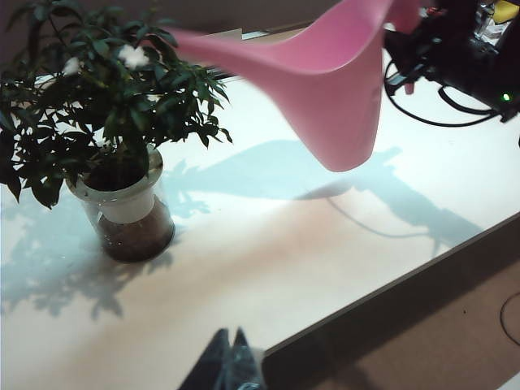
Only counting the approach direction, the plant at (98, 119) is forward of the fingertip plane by 24.9cm.
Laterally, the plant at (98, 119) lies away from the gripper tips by 14.0cm left.
